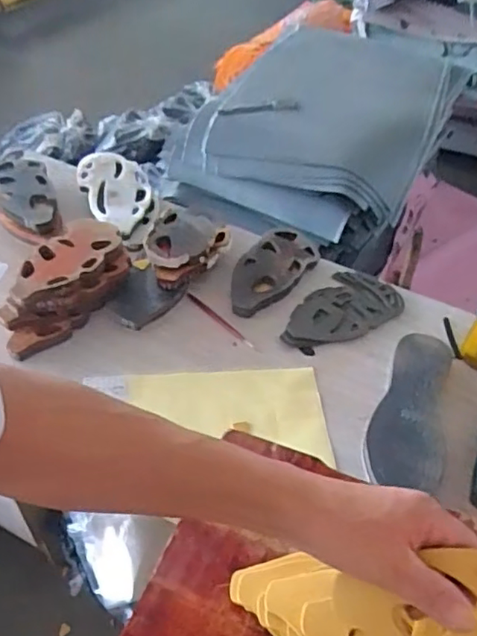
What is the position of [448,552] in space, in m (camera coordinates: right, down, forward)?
(0.139, 0.156, 0.372)

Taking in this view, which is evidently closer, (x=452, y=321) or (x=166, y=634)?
(x=166, y=634)

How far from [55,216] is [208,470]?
88.6 centimetres

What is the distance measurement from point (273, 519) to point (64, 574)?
1235 millimetres

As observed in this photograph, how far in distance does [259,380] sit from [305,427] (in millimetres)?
108

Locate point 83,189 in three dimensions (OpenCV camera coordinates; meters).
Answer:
(-0.305, -0.246, 1.200)

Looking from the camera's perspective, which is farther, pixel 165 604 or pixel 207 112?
pixel 207 112

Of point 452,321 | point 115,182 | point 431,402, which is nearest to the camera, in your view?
point 431,402

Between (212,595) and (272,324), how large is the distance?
0.53 meters

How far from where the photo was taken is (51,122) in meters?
2.40

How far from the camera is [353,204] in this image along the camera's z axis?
1592mm

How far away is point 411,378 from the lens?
890 mm

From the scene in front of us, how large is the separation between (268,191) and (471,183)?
56.18 inches

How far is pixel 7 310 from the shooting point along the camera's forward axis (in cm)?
91.1

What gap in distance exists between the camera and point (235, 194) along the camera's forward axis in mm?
1798

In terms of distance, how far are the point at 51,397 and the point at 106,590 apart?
2.803 feet

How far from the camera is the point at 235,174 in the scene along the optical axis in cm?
174.3

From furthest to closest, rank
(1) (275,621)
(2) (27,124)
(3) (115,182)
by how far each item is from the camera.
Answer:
(2) (27,124), (3) (115,182), (1) (275,621)

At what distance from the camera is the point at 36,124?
2.40 meters

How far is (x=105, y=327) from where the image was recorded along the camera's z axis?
960mm

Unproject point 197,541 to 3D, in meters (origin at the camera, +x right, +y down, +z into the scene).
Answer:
(-0.042, 0.229, 0.575)

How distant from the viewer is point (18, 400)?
14.23 inches
